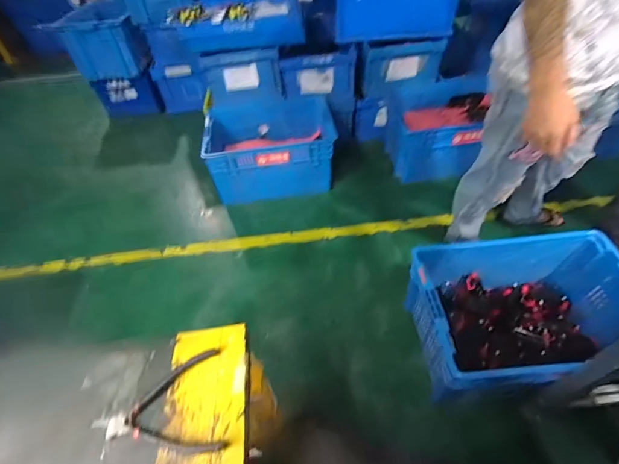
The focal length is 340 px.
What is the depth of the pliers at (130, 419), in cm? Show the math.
Edge pixels: (107, 439), (219, 348)
Real span parallel to the image plane ≈ 16.2 cm
Apparent span = √((219 - 107)² + (439 - 348)²) = 144 px
Depth = focal length × real span / apparent span = 340 × 16.2 / 144 = 38.2 cm
